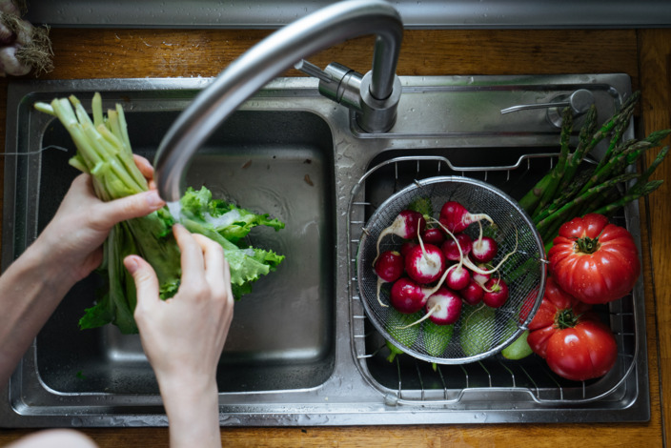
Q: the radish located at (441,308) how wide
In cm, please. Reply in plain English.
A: Approximately 4.0cm.
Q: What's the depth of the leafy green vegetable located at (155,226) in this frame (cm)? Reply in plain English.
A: Looks like 67.6cm.
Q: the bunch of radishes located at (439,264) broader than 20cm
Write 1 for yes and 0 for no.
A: 0
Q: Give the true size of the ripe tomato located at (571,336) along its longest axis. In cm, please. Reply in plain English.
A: 11.0cm.
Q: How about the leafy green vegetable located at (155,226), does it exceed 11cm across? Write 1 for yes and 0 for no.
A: 1
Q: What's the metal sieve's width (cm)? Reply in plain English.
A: Probably around 21.8cm.
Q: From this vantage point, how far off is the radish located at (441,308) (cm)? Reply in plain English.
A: The depth is 72.9cm.
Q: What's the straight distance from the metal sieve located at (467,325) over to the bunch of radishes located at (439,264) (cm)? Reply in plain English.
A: It comes to 9.1cm.
